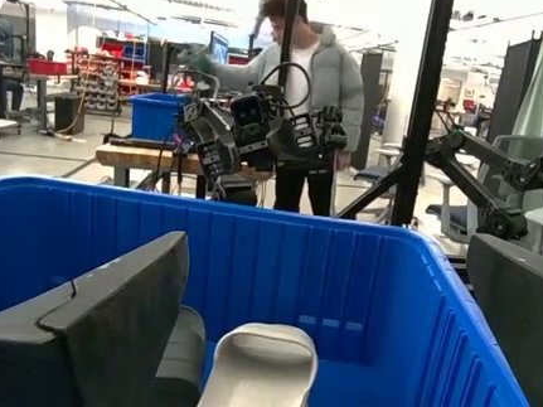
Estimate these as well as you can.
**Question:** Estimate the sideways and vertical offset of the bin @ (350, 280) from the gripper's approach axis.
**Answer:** 0.053 m to the right, 0.244 m down

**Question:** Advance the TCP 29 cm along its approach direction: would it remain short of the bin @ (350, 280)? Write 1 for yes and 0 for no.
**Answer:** 1

